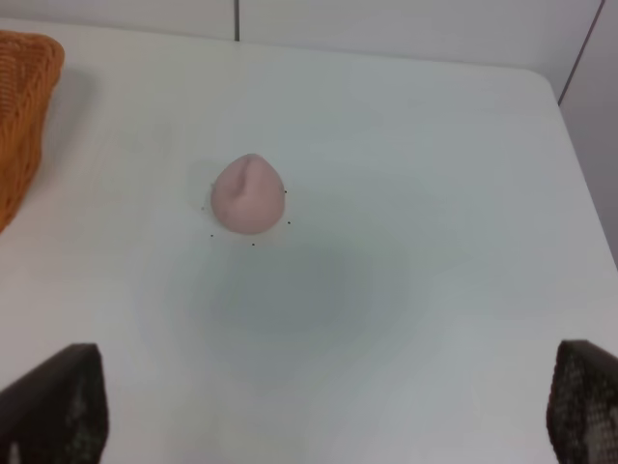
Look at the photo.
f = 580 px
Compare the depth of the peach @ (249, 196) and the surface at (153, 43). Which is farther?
The surface at (153, 43).
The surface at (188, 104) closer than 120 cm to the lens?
Yes.
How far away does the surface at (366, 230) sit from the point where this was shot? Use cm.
Close to 48.7 cm.
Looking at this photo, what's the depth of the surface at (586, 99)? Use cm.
68.2 cm, roughly.
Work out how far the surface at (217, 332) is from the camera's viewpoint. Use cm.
42.5 cm from the camera.
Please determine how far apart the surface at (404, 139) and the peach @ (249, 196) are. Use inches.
Roughly 7.3 in.
